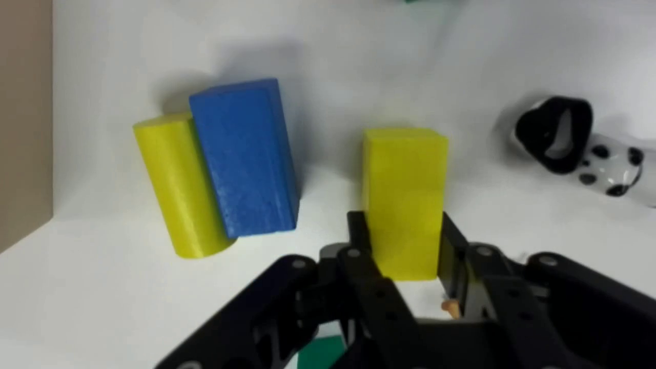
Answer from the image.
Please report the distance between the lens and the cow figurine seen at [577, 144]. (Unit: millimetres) roughly 160mm
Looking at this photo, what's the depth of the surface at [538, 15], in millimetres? roughly 151mm
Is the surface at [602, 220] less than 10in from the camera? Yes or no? yes
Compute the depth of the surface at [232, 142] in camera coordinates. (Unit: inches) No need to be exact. roughly 6in
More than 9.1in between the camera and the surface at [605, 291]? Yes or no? no
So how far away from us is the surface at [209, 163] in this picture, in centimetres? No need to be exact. roughly 14cm
